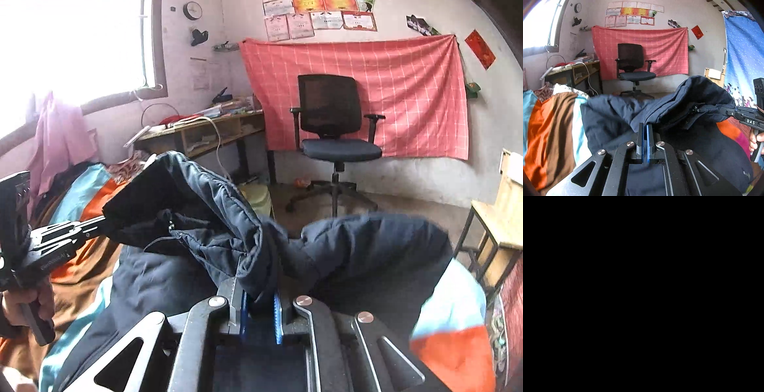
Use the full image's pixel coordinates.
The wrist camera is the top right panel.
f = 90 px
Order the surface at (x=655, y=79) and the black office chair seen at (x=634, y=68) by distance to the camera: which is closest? the black office chair seen at (x=634, y=68)
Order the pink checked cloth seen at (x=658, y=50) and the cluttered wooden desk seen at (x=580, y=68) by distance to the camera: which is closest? the cluttered wooden desk
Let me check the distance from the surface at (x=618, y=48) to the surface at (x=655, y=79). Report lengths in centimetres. about 95.0 centimetres
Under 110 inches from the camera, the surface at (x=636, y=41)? yes
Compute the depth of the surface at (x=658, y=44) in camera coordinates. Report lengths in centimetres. about 149.4 centimetres
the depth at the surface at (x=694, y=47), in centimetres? about 156.4 centimetres
